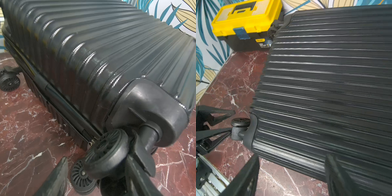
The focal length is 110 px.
Give me the side offset to the caster wheel at (108, 156), measured from the fingertips. Use inches.
=> 0.4 inches to the right
Tell me how far into the scene the caster wheel at (108, 156) sits, measured from the camera. Use inches.
=> 3.5 inches
